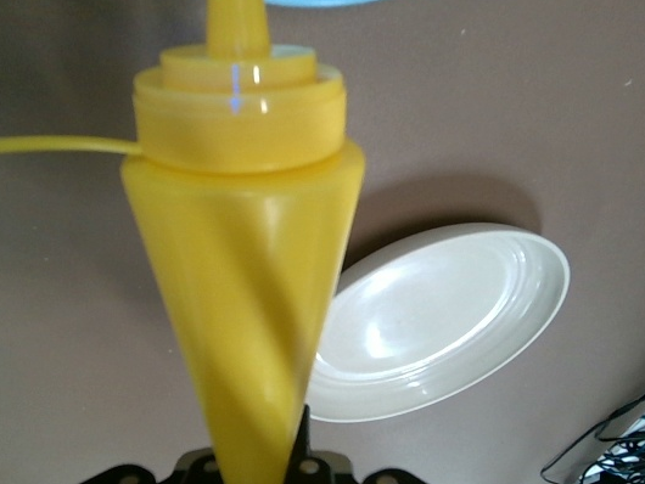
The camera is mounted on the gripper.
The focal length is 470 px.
| the spot at (313, 249) depth value | 89 millimetres |
| the spot at (484, 84) range from camera | 218 millimetres |
| the spot at (90, 94) depth from viewpoint | 166 millimetres |
| the spot at (298, 477) distance from viewpoint | 111 millimetres |
| the spot at (641, 339) depth (from camera) | 524 millimetres |
| 3D dist the spot at (484, 84) to the spot at (422, 263) | 103 millimetres |
